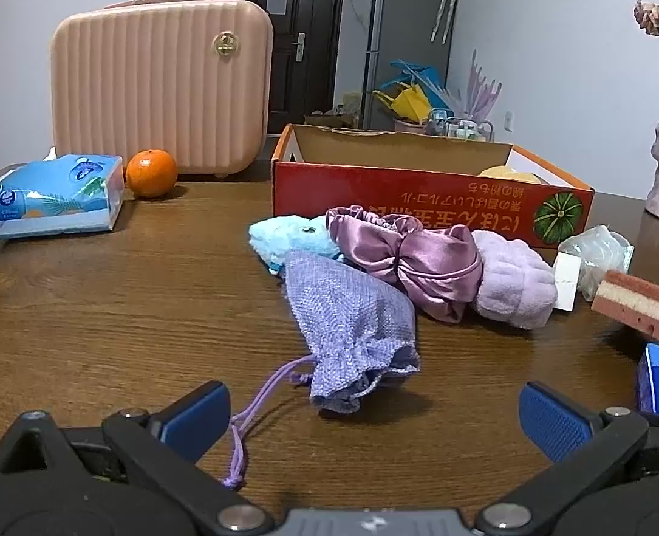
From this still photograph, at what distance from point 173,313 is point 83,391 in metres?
0.091

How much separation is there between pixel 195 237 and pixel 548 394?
357mm

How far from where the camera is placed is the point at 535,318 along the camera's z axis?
0.275 metres

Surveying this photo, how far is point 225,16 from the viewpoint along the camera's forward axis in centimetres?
47.5

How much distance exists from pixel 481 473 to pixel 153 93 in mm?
536

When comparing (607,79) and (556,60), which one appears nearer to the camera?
(607,79)

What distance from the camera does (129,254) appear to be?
1.222ft

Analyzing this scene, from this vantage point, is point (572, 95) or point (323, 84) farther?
point (323, 84)

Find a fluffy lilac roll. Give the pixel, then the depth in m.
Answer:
(512, 281), 0.275 m

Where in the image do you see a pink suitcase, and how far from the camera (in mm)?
[160, 80], 504 mm

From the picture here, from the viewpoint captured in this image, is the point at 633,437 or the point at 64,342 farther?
the point at 64,342

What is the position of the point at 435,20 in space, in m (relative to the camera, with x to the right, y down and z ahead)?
(0.675, -1.664, 2.673)

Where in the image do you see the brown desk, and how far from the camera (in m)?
(75, 305), 0.294 m

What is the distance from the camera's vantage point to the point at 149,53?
486 mm

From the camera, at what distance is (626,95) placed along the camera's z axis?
39.06 inches

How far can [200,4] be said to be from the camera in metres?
0.467

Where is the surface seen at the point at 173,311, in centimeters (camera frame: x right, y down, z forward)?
(-10.7, 2.9, 29.8)

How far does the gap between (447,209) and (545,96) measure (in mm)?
1414

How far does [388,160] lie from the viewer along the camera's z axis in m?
0.611

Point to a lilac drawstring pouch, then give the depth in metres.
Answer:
[355,329], 0.227 metres

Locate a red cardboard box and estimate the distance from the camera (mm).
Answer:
(427, 202), 407 mm

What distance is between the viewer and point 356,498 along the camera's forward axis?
0.574 ft
